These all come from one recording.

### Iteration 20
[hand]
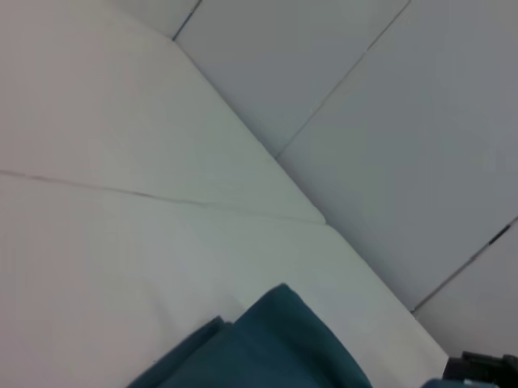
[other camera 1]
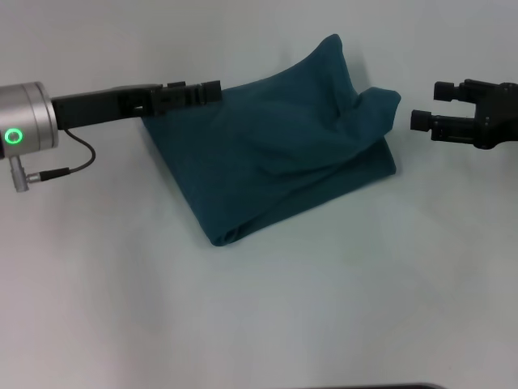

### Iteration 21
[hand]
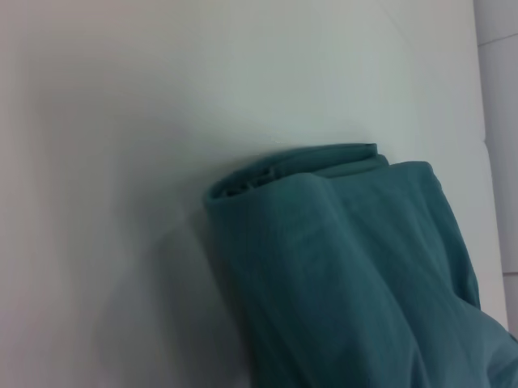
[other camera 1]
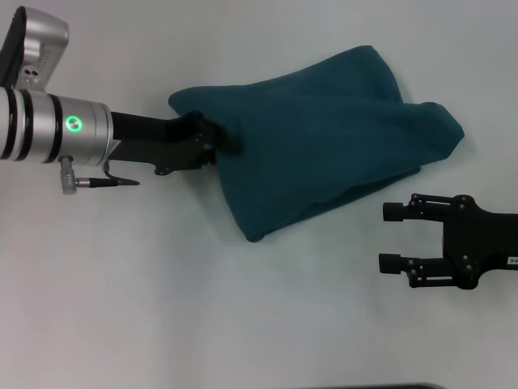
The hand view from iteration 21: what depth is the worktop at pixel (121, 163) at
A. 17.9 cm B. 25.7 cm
A.
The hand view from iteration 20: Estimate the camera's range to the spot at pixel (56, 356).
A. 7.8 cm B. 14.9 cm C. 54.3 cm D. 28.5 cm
D.
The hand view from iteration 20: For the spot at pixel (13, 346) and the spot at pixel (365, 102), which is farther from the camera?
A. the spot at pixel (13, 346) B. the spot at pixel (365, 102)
B.
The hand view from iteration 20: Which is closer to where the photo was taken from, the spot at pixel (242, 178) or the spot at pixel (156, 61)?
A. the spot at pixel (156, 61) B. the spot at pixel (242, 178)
B.
